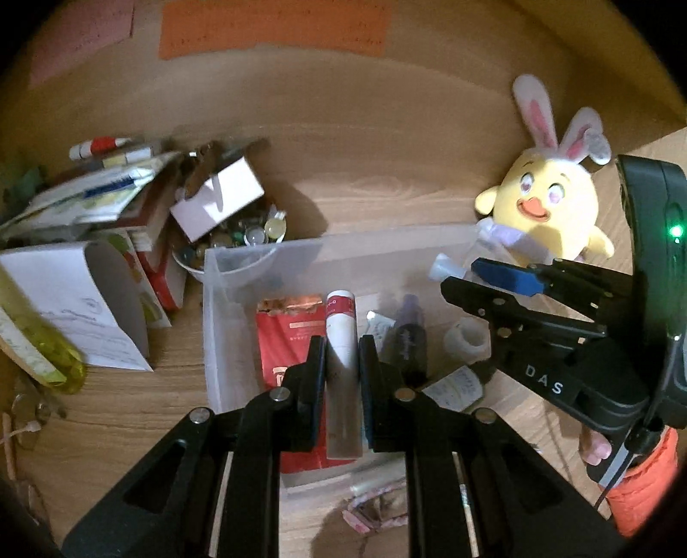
How far from the camera would you say the red cap near 341,305 is in cm? Answer in JSON.
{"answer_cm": 13.3}
How far from the camera would you say the surface at 145,210 is in cm? Answer in JSON.
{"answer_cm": 13.8}
How far from the camera would you say the surface at 536,435 is in cm? Answer in JSON.
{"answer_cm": 16.5}
How far from the camera would you say the surface at 387,68 is in cm? Answer in JSON.
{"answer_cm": 19.6}
